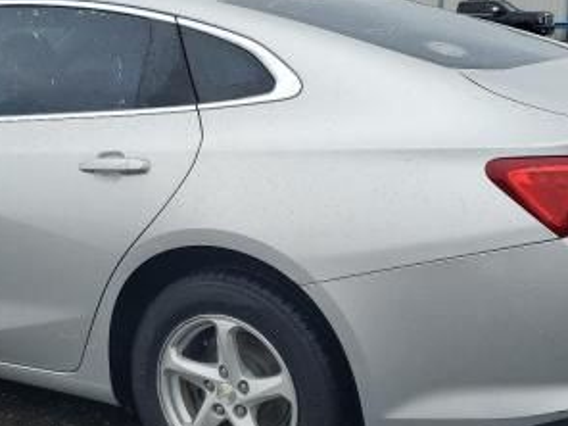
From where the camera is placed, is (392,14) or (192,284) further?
(392,14)

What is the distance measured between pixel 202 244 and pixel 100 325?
54 cm

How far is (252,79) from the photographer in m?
3.28

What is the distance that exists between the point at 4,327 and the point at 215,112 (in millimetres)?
1124

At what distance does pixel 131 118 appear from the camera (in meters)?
3.41

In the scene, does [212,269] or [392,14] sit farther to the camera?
[392,14]

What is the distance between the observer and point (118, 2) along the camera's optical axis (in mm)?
3653

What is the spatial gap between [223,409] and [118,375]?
461 millimetres

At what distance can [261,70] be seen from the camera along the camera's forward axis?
3.28 meters

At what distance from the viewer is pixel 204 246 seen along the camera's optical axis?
10.4 feet

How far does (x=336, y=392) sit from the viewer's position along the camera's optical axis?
306 centimetres

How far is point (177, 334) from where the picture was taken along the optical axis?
3.32m

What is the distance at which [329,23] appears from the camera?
11.4 ft

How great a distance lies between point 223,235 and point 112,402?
0.87m

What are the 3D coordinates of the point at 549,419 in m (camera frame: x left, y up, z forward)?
(-0.69, -0.54, 2.83)

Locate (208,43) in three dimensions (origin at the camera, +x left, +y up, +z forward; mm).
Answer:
(238, 528, 3401)

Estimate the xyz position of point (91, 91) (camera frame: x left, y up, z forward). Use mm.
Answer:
(639, 403, 3574)

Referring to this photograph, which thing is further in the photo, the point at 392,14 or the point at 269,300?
the point at 392,14

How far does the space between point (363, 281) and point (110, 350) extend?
39.7 inches

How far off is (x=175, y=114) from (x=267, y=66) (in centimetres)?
32

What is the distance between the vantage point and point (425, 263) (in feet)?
9.35
